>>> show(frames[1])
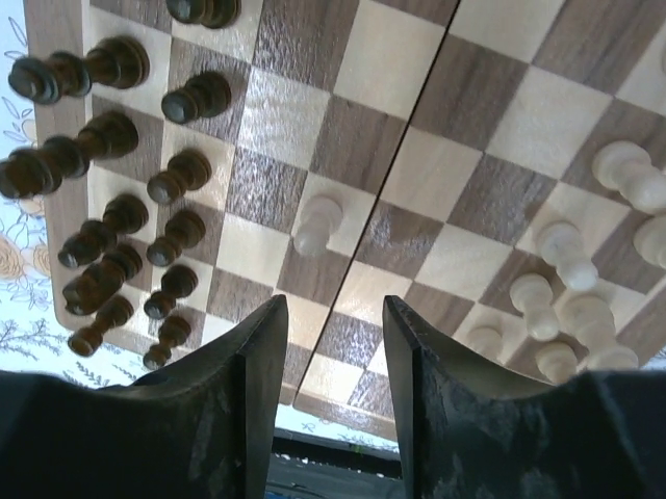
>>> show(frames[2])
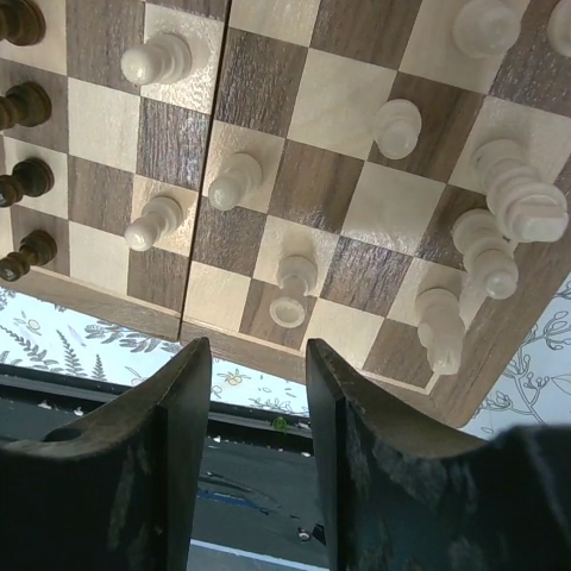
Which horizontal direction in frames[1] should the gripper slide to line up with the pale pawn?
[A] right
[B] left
[A]
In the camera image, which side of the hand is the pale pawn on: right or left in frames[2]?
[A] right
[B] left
[B]
